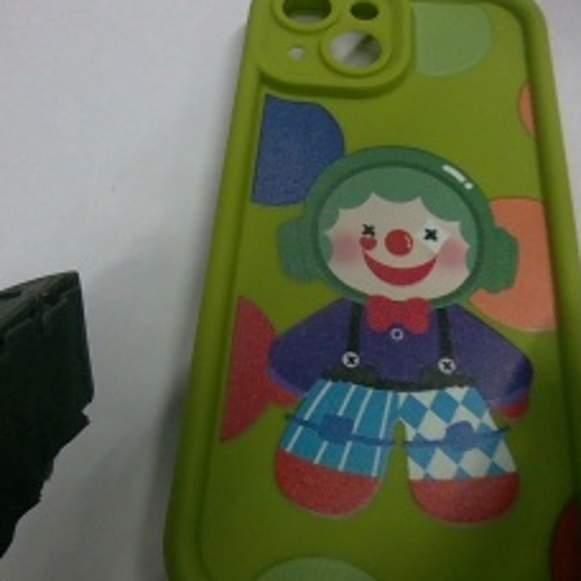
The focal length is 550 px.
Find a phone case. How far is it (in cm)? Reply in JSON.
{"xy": [393, 452], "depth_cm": 9.8}
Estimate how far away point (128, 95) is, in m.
0.142
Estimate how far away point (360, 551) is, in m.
0.092
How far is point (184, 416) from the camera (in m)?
0.100
